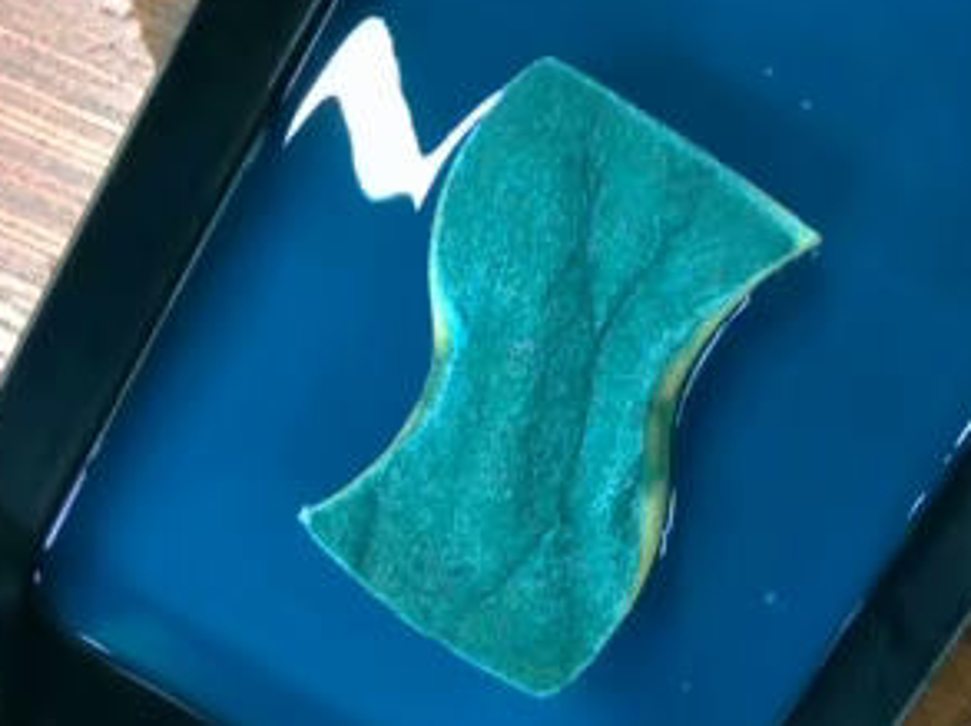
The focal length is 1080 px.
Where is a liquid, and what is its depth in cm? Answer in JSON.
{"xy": [826, 4], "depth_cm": 22.9}
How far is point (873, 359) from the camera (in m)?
0.241
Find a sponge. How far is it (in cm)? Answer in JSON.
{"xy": [608, 240], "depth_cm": 20.9}
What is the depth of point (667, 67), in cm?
23.3
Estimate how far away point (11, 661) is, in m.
0.242
